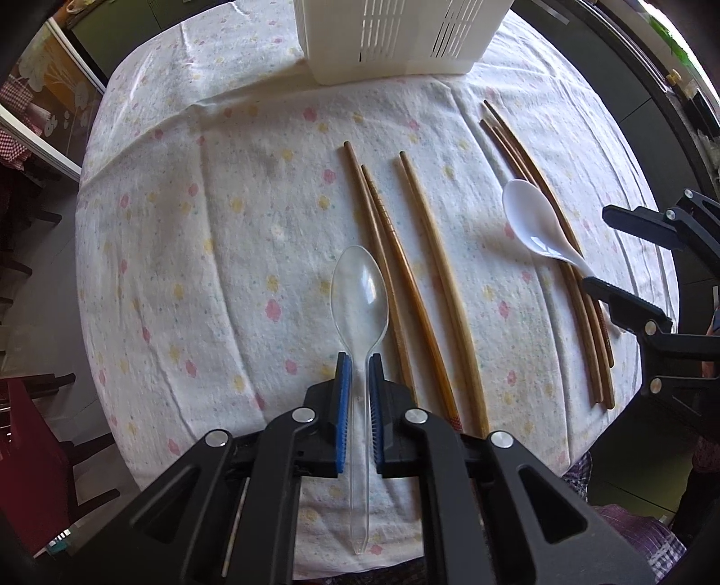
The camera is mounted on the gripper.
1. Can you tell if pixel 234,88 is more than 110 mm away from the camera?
yep
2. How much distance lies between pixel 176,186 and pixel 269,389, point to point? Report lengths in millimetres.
Close to 136 mm.
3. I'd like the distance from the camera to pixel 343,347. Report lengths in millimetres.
Estimated at 132 mm.
